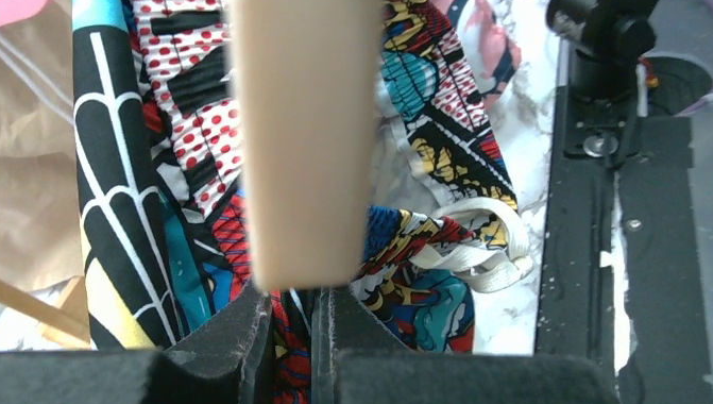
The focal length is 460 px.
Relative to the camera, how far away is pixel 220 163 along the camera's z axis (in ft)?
0.531

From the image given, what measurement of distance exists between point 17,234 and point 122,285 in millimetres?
540

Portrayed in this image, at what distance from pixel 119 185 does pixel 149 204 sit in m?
0.011

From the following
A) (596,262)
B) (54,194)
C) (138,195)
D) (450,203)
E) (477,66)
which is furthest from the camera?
(54,194)

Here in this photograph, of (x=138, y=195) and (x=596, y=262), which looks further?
(x=596, y=262)

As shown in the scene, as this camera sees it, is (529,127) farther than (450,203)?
Yes

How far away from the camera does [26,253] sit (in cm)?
57.2

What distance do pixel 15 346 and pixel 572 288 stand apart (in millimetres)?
693

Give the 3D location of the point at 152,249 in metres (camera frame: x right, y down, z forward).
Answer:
(-0.065, 0.015, 0.141)

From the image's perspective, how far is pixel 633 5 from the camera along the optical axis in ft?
1.399

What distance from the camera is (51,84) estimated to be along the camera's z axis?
380mm

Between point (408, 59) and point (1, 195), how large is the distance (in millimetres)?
503

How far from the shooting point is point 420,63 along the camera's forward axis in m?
0.225

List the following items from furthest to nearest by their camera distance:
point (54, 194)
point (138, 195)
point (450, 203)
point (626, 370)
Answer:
point (54, 194) → point (626, 370) → point (450, 203) → point (138, 195)

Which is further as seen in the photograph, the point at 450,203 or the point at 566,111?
the point at 566,111

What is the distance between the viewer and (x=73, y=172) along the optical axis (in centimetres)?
52.0

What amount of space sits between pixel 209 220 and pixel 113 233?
3.2 centimetres

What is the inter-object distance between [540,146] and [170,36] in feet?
1.494

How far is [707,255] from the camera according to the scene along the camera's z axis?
412mm

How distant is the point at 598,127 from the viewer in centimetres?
50.8

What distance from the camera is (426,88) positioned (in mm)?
226

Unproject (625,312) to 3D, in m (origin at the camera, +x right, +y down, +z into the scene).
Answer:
(0.230, 0.095, 0.405)

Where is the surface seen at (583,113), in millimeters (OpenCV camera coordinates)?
(251, -98, 525)
